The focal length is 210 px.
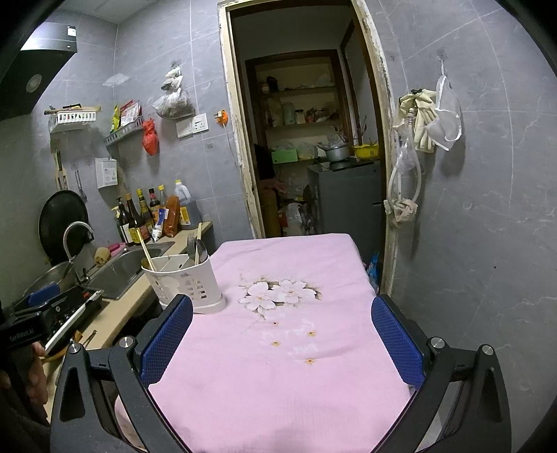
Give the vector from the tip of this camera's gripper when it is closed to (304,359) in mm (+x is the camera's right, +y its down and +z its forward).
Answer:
(39, 165, 176)

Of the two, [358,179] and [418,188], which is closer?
[418,188]

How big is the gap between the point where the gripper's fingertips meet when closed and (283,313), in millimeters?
312

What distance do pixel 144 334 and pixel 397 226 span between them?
40.68 inches

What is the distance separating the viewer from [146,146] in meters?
0.84

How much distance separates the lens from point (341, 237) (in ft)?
2.31

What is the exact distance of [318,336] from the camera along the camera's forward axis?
34.5 centimetres

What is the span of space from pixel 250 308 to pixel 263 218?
2.491ft

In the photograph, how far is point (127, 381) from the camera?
43 millimetres

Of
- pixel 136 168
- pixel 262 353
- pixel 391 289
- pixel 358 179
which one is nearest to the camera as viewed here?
pixel 262 353

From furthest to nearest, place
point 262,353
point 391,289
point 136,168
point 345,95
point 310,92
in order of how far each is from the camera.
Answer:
point 310,92, point 345,95, point 391,289, point 136,168, point 262,353

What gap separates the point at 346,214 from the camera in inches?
53.83

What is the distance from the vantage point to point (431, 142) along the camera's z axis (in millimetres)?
623

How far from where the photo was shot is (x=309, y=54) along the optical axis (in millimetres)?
1583

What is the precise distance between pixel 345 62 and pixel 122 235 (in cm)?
231.8

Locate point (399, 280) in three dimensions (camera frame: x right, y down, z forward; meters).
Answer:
(0.710, 0.269, 1.107)

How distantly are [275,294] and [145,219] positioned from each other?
0.87 metres

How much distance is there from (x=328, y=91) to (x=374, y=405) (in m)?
2.40

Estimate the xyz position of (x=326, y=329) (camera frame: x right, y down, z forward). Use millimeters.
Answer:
(85, 172, 357)

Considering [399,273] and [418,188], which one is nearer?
[418,188]

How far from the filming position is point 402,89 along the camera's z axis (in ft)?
2.31

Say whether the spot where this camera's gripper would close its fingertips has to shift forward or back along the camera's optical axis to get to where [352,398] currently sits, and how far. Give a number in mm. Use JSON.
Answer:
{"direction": "forward", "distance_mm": 93}

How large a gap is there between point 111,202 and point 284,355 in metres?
1.15

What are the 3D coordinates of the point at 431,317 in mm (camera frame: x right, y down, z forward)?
(723, 392, 774)

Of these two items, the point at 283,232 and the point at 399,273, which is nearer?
the point at 399,273

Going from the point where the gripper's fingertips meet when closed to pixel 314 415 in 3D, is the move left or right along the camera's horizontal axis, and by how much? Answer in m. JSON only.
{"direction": "right", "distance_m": 0.045}

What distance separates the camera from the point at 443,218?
67.8 centimetres
